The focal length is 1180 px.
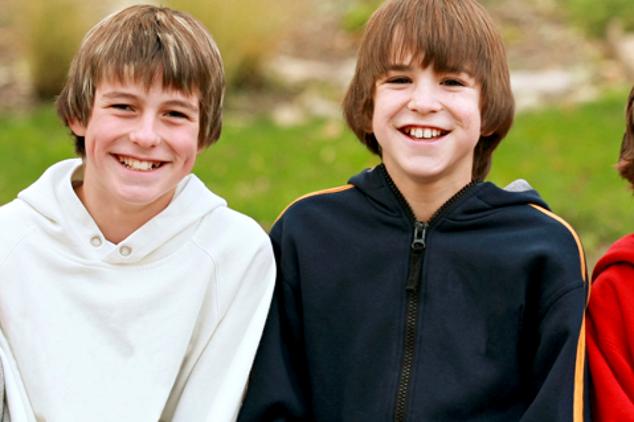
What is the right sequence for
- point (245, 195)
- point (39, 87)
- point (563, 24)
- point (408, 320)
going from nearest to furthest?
point (408, 320)
point (245, 195)
point (39, 87)
point (563, 24)

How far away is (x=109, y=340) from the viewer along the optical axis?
2449 millimetres

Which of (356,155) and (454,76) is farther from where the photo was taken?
(356,155)

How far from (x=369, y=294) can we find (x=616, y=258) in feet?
1.69

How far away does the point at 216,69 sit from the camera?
2488 mm

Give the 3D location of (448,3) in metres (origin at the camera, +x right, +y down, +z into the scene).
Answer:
(0.27, -0.44, 2.46)

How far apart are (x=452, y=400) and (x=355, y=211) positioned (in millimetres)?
446

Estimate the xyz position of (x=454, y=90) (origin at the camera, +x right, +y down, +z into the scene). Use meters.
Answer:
(0.29, -0.25, 2.45)

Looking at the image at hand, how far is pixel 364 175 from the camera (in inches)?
100

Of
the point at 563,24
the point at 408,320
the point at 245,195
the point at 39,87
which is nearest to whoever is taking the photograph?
the point at 408,320

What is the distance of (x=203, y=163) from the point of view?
6.36 m

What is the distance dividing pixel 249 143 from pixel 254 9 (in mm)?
1329

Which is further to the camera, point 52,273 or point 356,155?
point 356,155

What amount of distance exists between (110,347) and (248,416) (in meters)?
0.32

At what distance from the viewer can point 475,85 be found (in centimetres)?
247

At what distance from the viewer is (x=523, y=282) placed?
240 centimetres

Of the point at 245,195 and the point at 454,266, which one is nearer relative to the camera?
the point at 454,266

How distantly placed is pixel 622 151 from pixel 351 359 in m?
0.73

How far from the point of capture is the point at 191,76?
242 cm

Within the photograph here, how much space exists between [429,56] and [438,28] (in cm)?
6

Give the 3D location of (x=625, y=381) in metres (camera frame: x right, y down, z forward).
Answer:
(0.62, 0.34, 2.39)

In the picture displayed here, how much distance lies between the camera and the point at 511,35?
30.8 feet

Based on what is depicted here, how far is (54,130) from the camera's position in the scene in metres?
7.00
